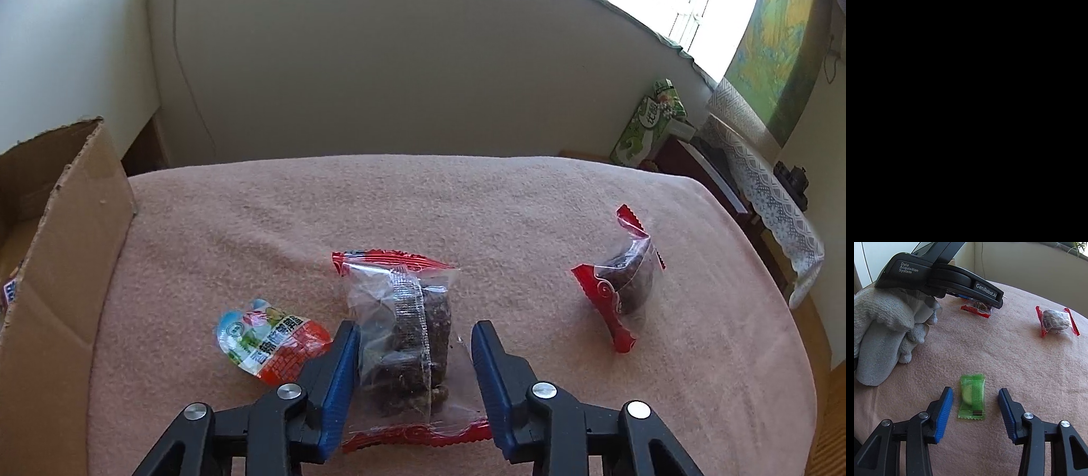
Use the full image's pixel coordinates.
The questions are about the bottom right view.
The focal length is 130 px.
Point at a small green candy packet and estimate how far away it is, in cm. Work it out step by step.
Location: (973, 397)
Endpoints: (960, 397), (984, 397)
Apparent span = 984 - 960 = 24 px
Actual span ≈ 2.3 cm
Depth = focal length * actual span / apparent span = 130 * 2.3 / 24 = 12.5 cm
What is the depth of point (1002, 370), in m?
0.14
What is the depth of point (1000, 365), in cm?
14.5
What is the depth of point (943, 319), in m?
0.20
